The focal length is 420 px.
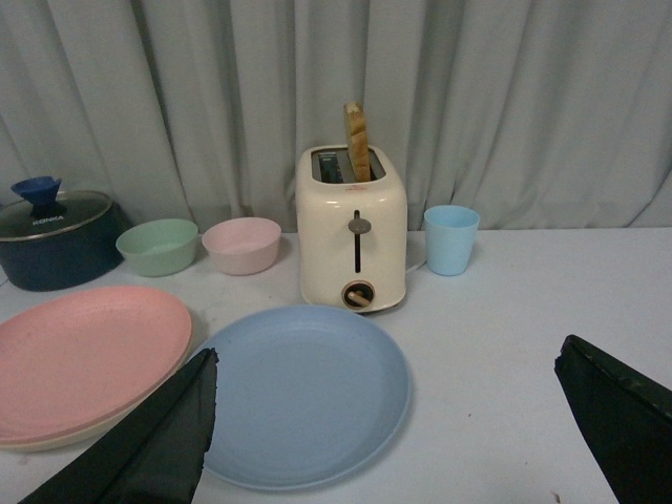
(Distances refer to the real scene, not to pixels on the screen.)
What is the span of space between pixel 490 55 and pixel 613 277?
1.174ft

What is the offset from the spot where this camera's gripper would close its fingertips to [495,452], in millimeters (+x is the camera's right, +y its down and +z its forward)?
(131, 148, 262)

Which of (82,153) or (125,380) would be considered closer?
(125,380)

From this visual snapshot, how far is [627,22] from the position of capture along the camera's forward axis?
1.762ft

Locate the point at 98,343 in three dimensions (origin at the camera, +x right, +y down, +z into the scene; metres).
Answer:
(-0.280, 0.102, 0.487)

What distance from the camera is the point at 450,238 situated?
57.0 cm

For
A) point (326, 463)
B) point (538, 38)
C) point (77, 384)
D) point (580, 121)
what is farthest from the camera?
point (580, 121)

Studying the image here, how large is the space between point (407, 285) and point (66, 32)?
1.817 ft

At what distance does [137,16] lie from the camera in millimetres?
544

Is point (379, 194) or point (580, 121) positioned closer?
point (379, 194)

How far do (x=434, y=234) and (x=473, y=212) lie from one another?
76mm

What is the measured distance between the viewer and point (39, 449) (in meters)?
0.356

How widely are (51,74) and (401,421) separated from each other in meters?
0.627

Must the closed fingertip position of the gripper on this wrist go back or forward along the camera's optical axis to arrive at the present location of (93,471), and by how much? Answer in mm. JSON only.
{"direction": "back", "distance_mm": 34}

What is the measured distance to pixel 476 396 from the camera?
0.415m

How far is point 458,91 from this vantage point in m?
0.574

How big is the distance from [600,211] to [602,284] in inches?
7.21

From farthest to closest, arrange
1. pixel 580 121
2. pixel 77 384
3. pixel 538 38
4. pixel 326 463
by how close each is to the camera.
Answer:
pixel 580 121 → pixel 538 38 → pixel 77 384 → pixel 326 463

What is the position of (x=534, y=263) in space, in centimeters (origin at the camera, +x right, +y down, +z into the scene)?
(30.3, 0.9, 63.6)

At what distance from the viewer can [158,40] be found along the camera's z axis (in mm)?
552

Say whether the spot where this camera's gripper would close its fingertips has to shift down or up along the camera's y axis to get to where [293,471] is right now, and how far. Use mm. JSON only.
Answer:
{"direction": "down", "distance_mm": 155}

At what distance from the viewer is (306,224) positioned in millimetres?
476

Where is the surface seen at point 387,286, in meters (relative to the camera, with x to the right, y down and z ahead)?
(0.062, 0.035, 0.505)

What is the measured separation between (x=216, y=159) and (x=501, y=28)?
435 mm

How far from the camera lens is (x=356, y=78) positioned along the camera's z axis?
573mm

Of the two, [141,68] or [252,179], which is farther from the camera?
[252,179]

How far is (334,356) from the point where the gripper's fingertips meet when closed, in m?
0.372
